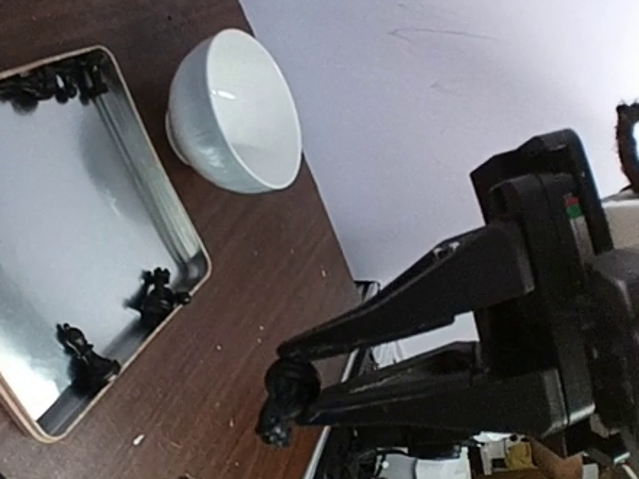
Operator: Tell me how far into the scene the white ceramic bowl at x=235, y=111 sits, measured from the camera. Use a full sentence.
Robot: The depth of the white ceramic bowl at x=235, y=111 is 36.9 cm.
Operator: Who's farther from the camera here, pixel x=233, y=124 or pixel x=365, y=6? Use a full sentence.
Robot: Between pixel x=233, y=124 and pixel x=365, y=6, the more distant from the lens is pixel x=365, y=6.
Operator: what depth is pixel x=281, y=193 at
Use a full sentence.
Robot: Pixel x=281, y=193 appears at a camera distance of 47.9 cm.
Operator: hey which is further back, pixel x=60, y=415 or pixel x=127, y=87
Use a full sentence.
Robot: Depth comparison of pixel x=60, y=415 and pixel x=127, y=87: the farther is pixel x=127, y=87.
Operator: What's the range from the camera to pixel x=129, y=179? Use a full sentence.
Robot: The distance between the lens and pixel x=129, y=179 is 29.1 cm.
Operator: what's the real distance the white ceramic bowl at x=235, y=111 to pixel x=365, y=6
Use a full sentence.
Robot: Pixel x=365, y=6 lies at a distance from the white ceramic bowl at x=235, y=111 of about 23.5 cm.
